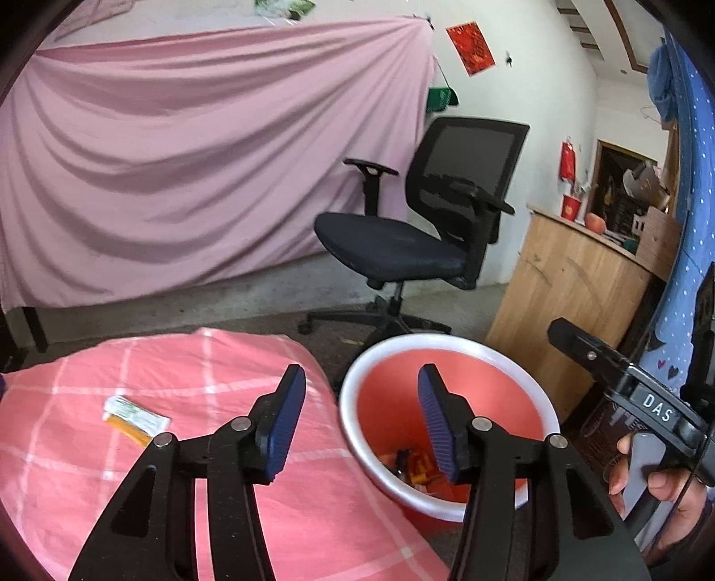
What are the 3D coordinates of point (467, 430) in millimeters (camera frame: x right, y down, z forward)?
(33, 39, 72)

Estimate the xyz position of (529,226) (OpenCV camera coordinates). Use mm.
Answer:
(486, -215, 647)

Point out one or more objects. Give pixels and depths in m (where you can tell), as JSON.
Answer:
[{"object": "sachet", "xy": [134, 420]}, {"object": "pink checked tabletop", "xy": [171, 372], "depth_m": 0.234}]

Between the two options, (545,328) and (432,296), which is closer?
(545,328)

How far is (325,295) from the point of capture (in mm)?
1301

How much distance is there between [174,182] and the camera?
0.689 m

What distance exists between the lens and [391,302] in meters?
0.973

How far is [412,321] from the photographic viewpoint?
104.4cm

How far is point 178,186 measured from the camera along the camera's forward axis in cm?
70.7

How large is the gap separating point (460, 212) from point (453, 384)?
67.3 centimetres

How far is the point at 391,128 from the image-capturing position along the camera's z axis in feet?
3.176

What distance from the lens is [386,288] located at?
57.27 inches

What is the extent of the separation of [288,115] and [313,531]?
3.421 feet

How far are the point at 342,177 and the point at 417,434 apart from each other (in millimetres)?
898

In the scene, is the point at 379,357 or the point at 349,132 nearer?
the point at 379,357

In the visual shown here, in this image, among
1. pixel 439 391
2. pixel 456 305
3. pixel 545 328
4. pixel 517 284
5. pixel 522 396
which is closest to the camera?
pixel 439 391

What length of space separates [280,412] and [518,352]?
0.831 m

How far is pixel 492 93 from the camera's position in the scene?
1144 mm
